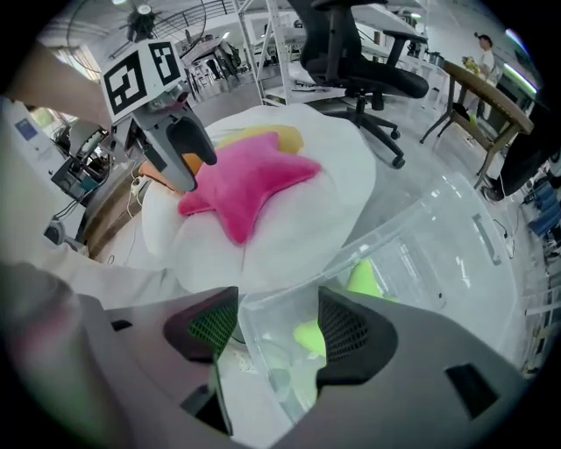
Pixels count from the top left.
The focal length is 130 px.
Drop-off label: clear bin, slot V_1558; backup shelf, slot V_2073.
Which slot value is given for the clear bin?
V_1558
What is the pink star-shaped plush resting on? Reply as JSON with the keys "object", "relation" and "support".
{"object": "pink star-shaped plush", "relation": "on", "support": "white rounded surface"}
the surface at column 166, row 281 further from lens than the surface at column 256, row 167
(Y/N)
Y
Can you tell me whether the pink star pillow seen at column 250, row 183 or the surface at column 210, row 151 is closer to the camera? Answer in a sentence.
Looking at the pink star pillow seen at column 250, row 183 and the surface at column 210, row 151, what sits nearer the lens is the surface at column 210, row 151.
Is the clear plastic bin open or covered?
The clear plastic bin is open at the top.
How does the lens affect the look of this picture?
It's a wide fisheye view, with curved distortion and dark corners.
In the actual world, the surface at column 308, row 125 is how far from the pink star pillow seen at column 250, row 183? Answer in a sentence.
The real-world distance between the surface at column 308, row 125 and the pink star pillow seen at column 250, row 183 is approximately 34.6 centimetres.
